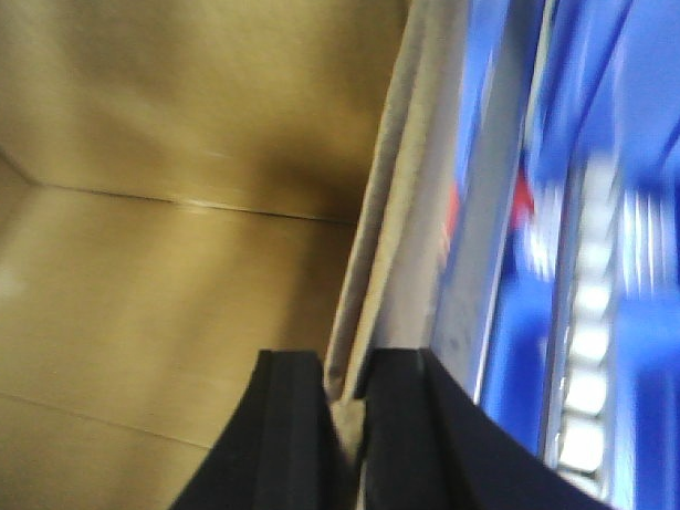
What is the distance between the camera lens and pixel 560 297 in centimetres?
40.7

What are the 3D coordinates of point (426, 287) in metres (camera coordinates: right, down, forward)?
(0.025, 0.009, 0.161)

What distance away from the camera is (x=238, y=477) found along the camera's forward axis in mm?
75

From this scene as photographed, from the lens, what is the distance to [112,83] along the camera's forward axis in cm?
28.6

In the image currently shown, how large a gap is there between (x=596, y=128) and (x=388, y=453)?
0.420 meters

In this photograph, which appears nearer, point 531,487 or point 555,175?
point 531,487

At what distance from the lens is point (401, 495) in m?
0.076

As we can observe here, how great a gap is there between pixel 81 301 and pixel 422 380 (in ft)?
1.008

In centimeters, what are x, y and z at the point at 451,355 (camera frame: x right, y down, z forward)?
(7.1, 6.4, 35.0)

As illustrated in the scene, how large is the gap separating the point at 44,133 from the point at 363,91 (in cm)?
21.8

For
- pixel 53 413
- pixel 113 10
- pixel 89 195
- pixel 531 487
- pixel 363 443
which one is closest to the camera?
pixel 531 487

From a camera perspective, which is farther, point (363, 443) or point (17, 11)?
point (17, 11)

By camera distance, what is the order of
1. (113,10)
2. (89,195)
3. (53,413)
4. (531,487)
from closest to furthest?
(531,487), (113,10), (53,413), (89,195)

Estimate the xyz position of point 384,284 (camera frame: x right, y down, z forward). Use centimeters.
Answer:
(0.9, 0.6, 11.3)

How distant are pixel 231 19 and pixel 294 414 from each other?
0.195 meters

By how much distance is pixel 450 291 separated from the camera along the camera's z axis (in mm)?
366

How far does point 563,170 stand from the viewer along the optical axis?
467 millimetres

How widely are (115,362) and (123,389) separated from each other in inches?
0.72

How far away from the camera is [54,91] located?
0.994 ft

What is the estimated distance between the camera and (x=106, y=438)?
30.8 cm

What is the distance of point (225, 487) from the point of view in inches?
2.86

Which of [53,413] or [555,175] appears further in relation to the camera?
[555,175]

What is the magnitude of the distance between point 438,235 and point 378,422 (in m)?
0.072
